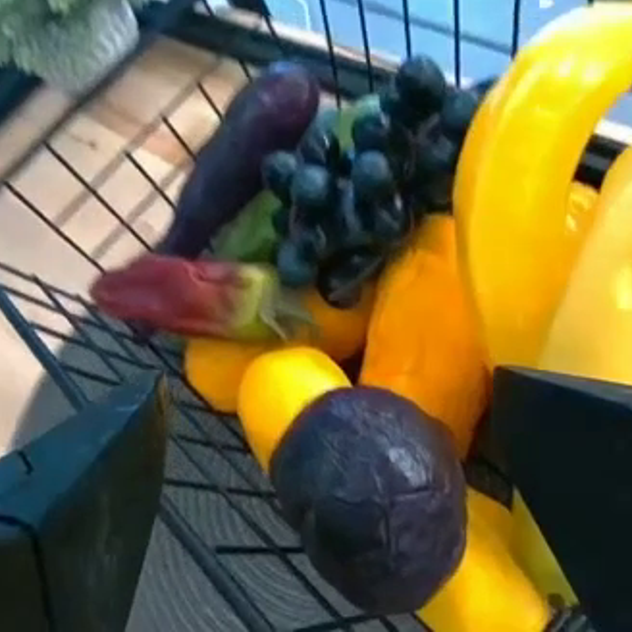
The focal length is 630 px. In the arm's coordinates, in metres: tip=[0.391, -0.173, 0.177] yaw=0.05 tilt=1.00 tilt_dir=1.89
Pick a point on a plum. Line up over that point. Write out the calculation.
Plum: pixel (372, 488)
Going straight down, the gripper lands at: (413, 495)
Gap right in the picture ~ -0.010 m
Gap up in the picture ~ 0.001 m
Picture right, in the arm's axes = (cos(yaw), sin(yaw)) = (cos(0.05), sin(0.05)) = (0.999, 0.050)
Picture up, in the arm's axes = (-sin(yaw), cos(yaw)) = (-0.050, 0.999)
Move = gap right * picture right + gap up * picture up = -0.010 * (0.999, 0.050) + 0.001 * (-0.050, 0.999) = (-0.010, 0.000) m
New position = tip + move = (0.391, -0.173) + (-0.010, 0.000) = (0.381, -0.173) m
Distance to move = sqrt((-0.010)**2 + 0.000**2) = 0.010 m
Lined up to begin with (within 0.02 m)? 0.010 < 0.02, so yes
